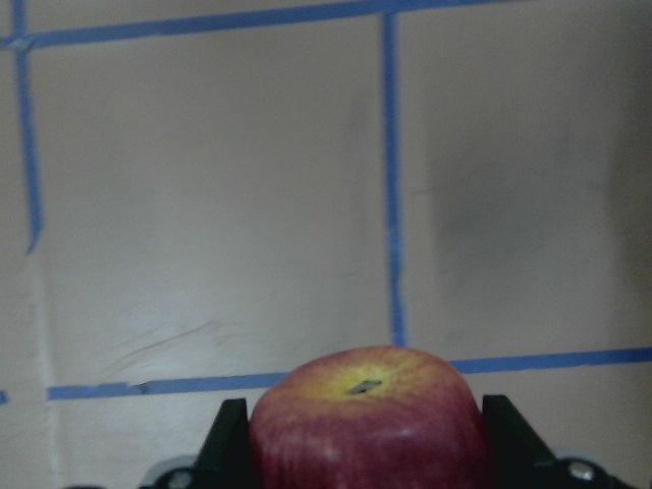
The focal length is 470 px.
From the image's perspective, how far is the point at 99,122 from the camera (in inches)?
12.46

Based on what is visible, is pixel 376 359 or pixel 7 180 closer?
pixel 376 359

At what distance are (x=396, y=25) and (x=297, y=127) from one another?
9.0 cm

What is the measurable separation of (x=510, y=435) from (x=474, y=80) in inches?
9.55

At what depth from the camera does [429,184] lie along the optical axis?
0.312 m

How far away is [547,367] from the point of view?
12.63 inches

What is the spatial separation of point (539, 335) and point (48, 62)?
1.233ft

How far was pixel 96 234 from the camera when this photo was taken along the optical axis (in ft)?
1.062

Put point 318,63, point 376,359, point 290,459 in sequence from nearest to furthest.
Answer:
1. point 290,459
2. point 376,359
3. point 318,63

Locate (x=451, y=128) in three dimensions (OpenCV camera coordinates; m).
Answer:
(0.080, -0.075, 0.308)

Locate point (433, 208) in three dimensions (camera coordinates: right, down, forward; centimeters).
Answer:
(7.0, -2.4, 31.4)

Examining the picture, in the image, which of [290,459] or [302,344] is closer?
[290,459]

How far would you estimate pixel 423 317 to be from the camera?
32.1cm

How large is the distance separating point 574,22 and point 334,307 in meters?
0.239

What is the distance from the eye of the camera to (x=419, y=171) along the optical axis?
31.2 cm

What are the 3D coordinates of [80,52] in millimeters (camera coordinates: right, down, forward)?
(-164, -127, 313)

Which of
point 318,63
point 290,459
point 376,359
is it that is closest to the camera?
point 290,459

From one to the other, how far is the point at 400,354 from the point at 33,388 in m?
0.297

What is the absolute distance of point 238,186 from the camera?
31.7 cm

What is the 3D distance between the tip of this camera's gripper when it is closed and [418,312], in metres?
0.168

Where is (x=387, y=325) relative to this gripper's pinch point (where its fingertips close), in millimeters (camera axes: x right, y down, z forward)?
(29, -3, 162)

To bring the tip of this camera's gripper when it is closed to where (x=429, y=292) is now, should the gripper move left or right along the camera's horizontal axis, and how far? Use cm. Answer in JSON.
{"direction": "right", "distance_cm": 5.6}

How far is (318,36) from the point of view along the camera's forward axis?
1.004 ft

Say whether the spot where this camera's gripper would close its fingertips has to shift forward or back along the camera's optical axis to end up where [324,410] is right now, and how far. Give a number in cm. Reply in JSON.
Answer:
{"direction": "back", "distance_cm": 2.5}

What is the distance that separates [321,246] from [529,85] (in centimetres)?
17.0

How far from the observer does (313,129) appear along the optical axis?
0.312 meters

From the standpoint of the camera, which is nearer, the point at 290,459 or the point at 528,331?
the point at 290,459
